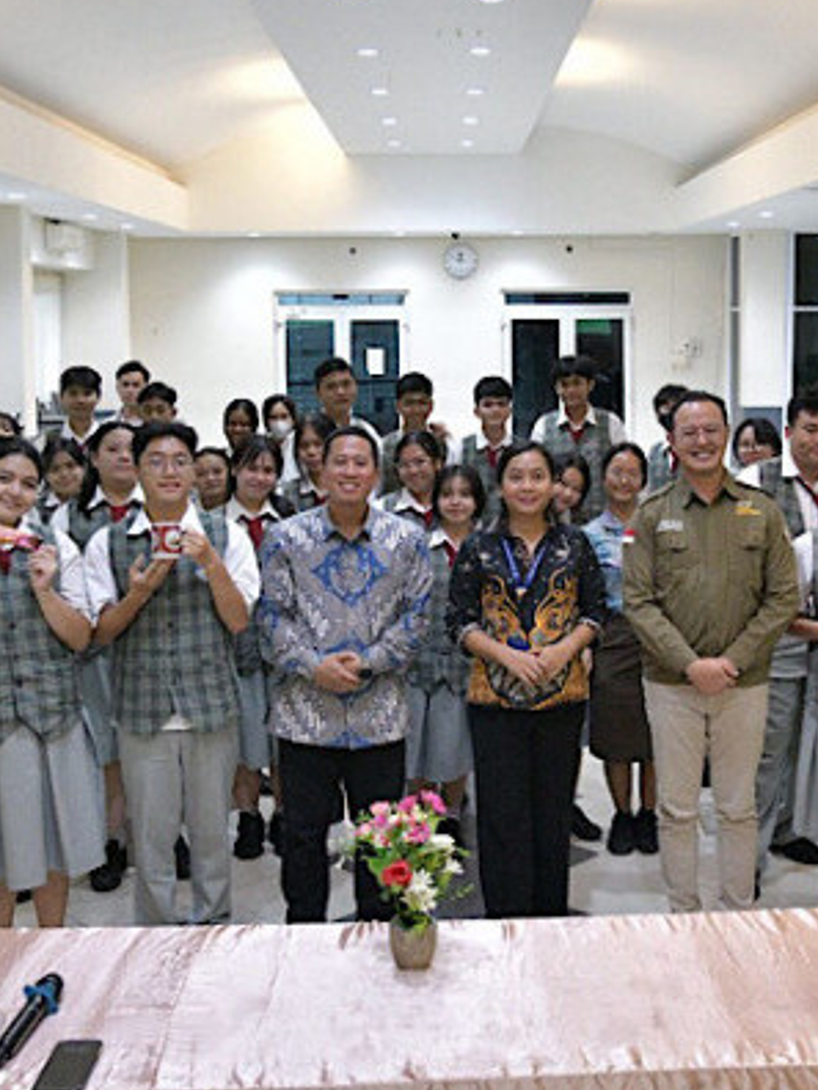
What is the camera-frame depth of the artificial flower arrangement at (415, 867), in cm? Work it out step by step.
Edge pixels: (378, 802), (433, 923)
True size across the line of sight ≈ 25.4 cm
Size in the image = sqrt((433 - 378)^2 + (923 - 802)^2) = 133 px
Focal length ≈ 1250 px
Depth = focal length * true size / size in the image = 1250 * 25.4 / 133 = 238.7 cm
